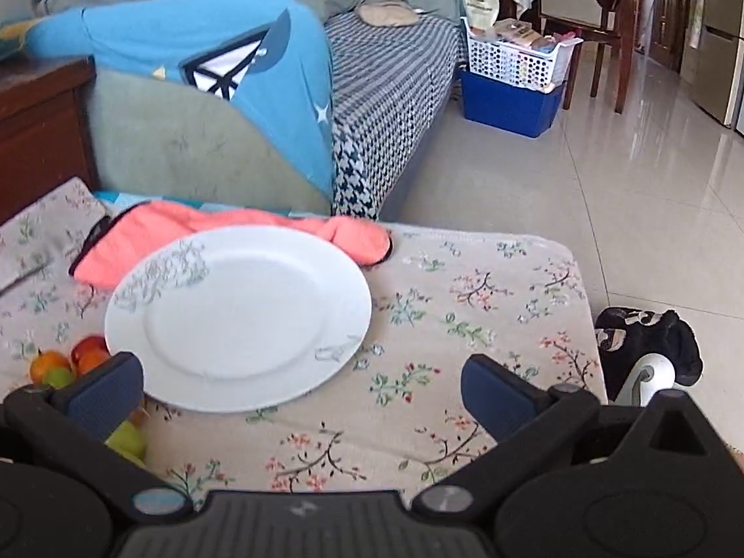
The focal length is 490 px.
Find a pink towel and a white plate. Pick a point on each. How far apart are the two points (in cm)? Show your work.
Pink towel: at (117, 247), depth ~ 43.5 cm
White plate: at (244, 318), depth ~ 37.3 cm
Offset in the image plane ~ 13.9 cm
Depth offset = 43.5 - 37.3 = 6.2 cm
Distance = sqrt(offset in the image plane**2 + depth offset**2) = sqrt(13.9**2 + 6.2**2) = 15.2 cm
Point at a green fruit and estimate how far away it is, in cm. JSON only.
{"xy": [135, 445], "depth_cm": 25.9}
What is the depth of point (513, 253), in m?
0.450
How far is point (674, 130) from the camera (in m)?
1.907
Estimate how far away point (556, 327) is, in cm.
35.7
